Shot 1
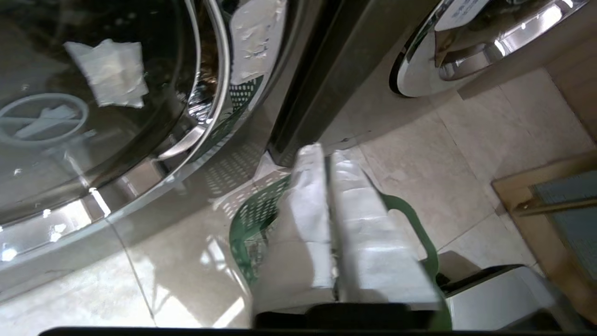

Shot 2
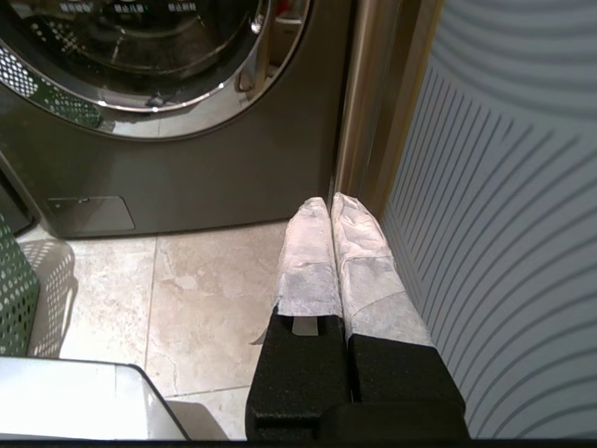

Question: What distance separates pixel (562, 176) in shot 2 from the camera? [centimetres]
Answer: 19.6

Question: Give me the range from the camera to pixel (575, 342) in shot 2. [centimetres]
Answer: 19.6

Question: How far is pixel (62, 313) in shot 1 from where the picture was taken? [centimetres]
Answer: 63.0

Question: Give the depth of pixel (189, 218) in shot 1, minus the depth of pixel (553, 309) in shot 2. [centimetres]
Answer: 54.6

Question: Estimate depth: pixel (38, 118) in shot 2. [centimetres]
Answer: 69.5

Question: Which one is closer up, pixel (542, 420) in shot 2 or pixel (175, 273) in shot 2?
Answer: pixel (542, 420) in shot 2

